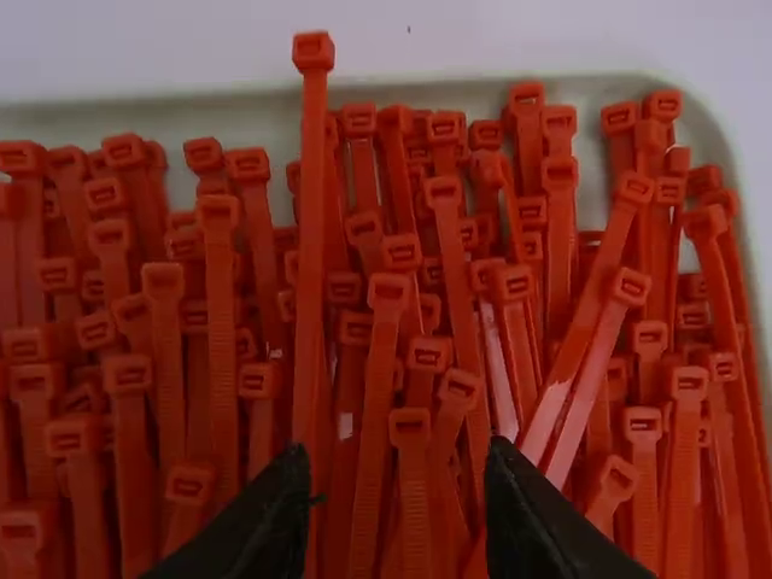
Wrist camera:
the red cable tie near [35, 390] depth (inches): 4.0
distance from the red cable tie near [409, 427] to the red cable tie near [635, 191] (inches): 3.3
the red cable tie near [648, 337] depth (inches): 4.8
